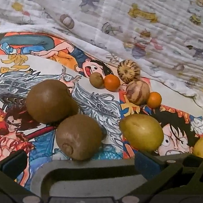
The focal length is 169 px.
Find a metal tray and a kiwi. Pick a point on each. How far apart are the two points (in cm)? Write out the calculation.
Metal tray: pixel (91, 174), depth: about 19.7 cm
Kiwi: pixel (78, 136), depth: about 19.3 cm
Gap in the image plane: about 5.1 cm
Depth gap = 19.7 - 19.3 = 0.4 cm
Straight-line distance = sqrt(gap in the image plane^2 + depth gap^2) = sqrt(5.1^2 + 0.4^2) = 5.1 cm
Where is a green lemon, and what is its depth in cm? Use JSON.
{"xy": [142, 132], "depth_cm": 23.1}
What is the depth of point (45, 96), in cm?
20.8
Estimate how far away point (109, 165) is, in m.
0.21
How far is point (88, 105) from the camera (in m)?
0.28
